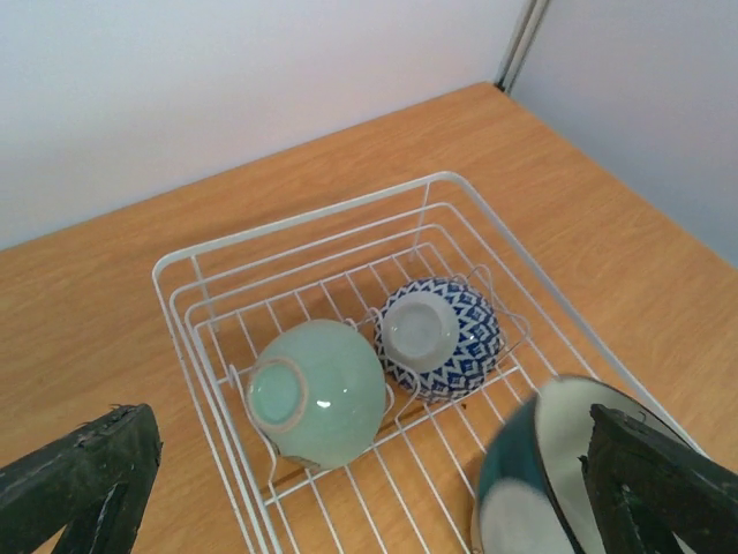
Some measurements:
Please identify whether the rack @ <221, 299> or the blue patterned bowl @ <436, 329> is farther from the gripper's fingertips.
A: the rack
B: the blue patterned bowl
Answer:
A
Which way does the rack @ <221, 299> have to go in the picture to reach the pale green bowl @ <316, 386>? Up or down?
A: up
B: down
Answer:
B
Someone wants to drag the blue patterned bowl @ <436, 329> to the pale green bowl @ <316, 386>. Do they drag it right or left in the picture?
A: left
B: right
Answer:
A
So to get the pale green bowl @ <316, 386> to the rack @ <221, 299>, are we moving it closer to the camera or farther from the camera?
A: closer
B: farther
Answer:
B
